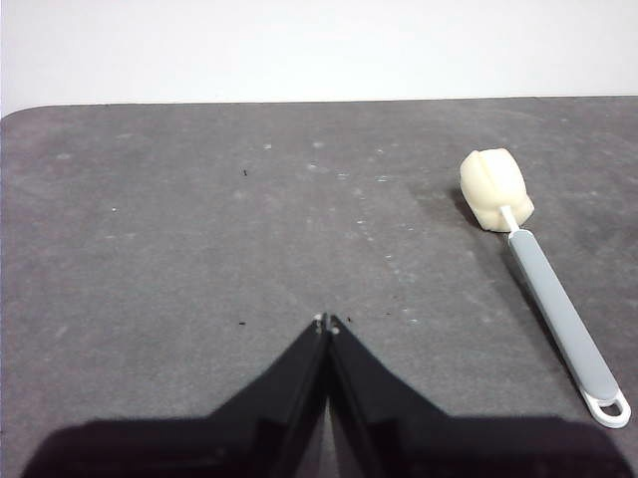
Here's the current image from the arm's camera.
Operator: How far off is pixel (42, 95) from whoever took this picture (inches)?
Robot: 26.6 inches
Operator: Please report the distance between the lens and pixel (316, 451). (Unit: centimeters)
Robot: 11.3 centimeters
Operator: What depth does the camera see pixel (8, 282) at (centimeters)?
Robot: 33.5 centimeters
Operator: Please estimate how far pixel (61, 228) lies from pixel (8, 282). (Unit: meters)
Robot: 0.075 meters
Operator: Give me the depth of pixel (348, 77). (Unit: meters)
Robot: 0.716 meters
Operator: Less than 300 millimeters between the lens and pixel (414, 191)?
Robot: no
